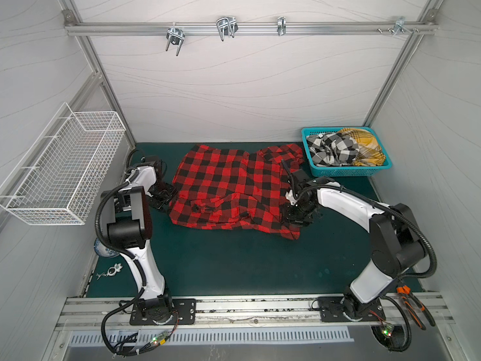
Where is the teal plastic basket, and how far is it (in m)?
(322, 171), 1.056 m
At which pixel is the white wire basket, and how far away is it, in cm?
(59, 177), 70.1 cm
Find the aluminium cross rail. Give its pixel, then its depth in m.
(70, 28), 0.787 m
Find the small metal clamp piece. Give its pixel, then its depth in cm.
(111, 271), 81.8 cm
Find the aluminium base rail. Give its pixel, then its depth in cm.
(78, 313), 76.0 cm
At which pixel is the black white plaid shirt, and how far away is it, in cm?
(325, 149), 112.6 cm
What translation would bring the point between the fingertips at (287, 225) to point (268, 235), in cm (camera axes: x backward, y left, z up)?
-1.8, 6.8, -4.3
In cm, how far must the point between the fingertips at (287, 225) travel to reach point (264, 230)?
9.3
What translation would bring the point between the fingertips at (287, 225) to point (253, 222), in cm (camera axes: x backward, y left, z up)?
-2.4, 12.6, 0.3
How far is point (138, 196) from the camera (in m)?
0.541
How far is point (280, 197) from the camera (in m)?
1.042
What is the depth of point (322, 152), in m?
1.103
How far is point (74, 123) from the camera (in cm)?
78.1
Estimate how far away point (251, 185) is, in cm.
105.3
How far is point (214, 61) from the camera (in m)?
0.940
